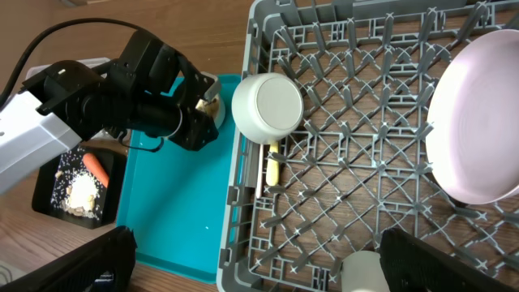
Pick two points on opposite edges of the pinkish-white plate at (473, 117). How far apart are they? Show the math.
Actual span ≈ 18.2 cm
Edge pixels: (472, 42), (472, 203)
Apparent span = 203 − 42 = 161 px
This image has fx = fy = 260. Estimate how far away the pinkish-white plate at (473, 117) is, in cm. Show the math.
Depth = focal length × actual span / apparent span = 260 × 18.2 / 161 = 29.4 cm
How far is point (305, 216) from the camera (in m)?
0.441
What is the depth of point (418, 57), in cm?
41.6
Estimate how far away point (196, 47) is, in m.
0.616
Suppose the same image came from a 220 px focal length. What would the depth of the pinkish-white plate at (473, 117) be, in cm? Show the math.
Depth = focal length × actual span / apparent span = 220 × 18.2 / 161 = 24.9 cm
